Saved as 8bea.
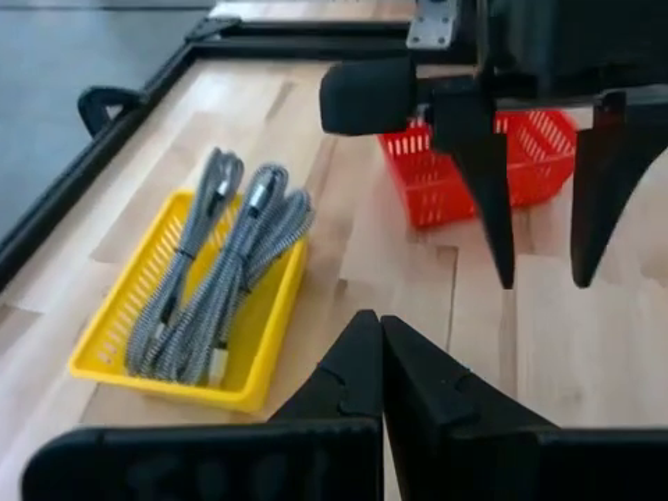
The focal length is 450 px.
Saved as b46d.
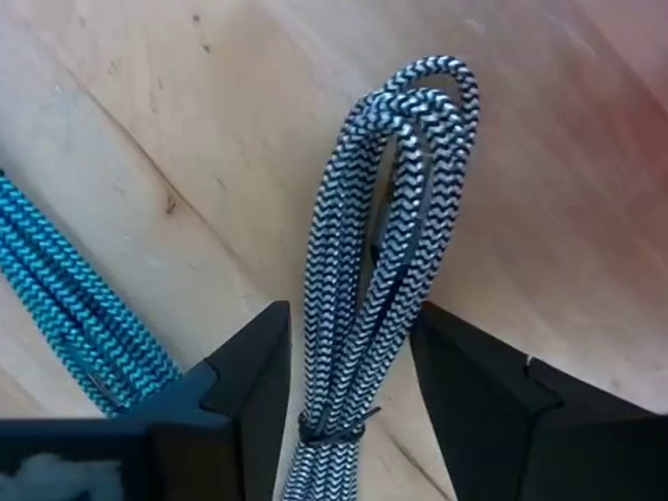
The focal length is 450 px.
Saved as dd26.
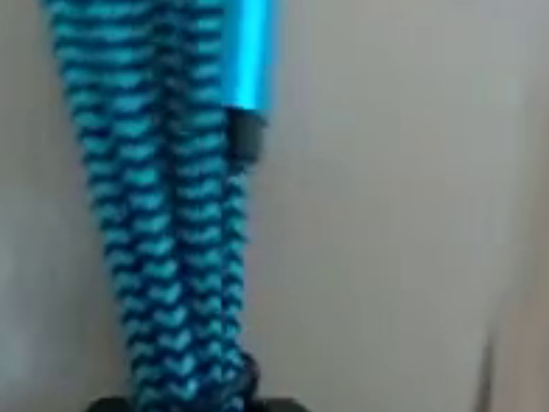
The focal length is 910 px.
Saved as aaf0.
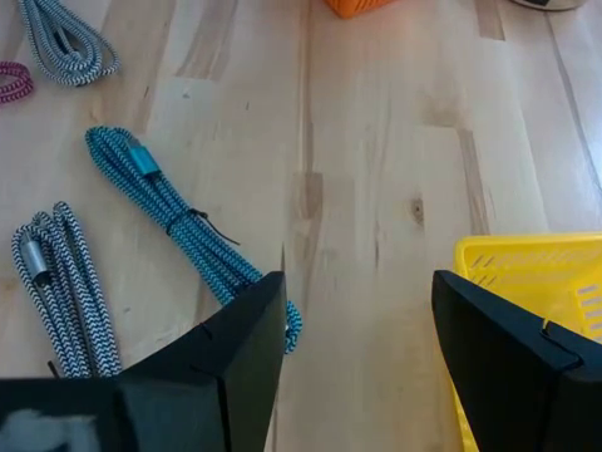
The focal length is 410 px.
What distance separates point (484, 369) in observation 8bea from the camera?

28.9 centimetres

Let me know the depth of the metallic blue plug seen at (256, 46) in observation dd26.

10.9 centimetres

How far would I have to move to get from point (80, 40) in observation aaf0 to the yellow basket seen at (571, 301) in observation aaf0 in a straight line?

34.3 centimetres

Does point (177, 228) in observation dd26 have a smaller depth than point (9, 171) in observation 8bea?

Yes

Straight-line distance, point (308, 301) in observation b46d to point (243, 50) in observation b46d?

5.9 centimetres

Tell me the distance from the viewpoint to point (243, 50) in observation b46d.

9.9 centimetres

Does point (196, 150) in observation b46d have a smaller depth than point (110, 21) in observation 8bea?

Yes

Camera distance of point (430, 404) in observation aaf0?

21.1 centimetres

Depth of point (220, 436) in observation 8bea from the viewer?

3.5 centimetres

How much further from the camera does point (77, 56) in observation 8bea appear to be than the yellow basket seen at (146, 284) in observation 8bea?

252.7 centimetres

